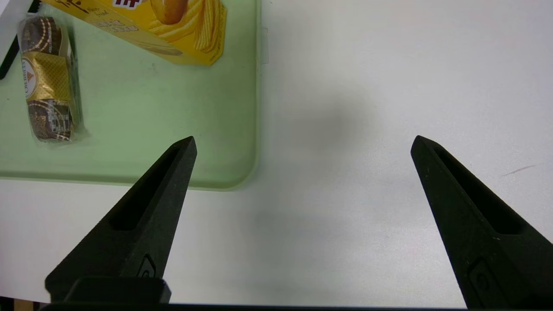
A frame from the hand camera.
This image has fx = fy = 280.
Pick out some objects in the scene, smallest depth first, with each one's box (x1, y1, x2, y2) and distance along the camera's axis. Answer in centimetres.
1. black plastic part: [64, 277, 171, 304]; 5.5 cm
2. black plastic part: [411, 136, 553, 309]; 6.7 cm
3. black plastic part: [45, 136, 197, 302]; 6.9 cm
4. yellow snack box: [42, 0, 227, 65]; 19.0 cm
5. packaged chocolate snack: [18, 16, 82, 142]; 25.6 cm
6. green tray: [0, 0, 261, 190]; 27.3 cm

